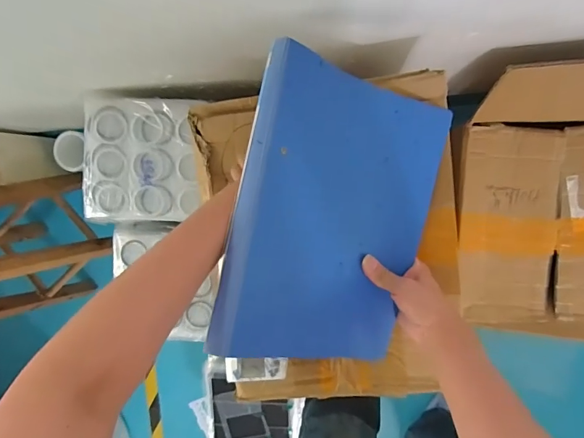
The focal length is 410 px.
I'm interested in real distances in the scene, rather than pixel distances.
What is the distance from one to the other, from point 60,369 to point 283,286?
214 mm

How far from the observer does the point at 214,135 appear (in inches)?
21.64

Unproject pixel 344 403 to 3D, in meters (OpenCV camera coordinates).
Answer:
(0.107, 0.375, 0.828)

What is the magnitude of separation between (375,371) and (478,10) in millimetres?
533

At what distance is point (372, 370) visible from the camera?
0.56 m

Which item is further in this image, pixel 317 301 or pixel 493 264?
pixel 493 264

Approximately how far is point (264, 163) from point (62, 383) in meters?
0.24

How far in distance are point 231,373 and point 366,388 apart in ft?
0.61

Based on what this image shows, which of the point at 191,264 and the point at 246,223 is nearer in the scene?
the point at 191,264

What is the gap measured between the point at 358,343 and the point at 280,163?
0.24 meters

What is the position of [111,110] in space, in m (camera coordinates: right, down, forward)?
(-0.280, -0.168, 0.634)

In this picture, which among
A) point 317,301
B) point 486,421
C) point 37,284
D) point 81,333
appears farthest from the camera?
point 37,284

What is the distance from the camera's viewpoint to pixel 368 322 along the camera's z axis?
1.622 ft

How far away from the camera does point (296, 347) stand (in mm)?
449

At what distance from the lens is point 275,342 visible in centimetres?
42.9

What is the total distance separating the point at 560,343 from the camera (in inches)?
42.81

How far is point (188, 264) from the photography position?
13.90 inches

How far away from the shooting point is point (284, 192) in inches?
16.51

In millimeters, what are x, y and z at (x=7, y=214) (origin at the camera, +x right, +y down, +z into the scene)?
(-704, -11, 1012)

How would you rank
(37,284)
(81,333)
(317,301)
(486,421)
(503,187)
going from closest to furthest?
(81,333), (486,421), (317,301), (503,187), (37,284)

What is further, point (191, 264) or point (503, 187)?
point (503, 187)

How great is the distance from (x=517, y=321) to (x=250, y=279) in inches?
24.69

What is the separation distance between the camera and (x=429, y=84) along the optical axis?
0.49m
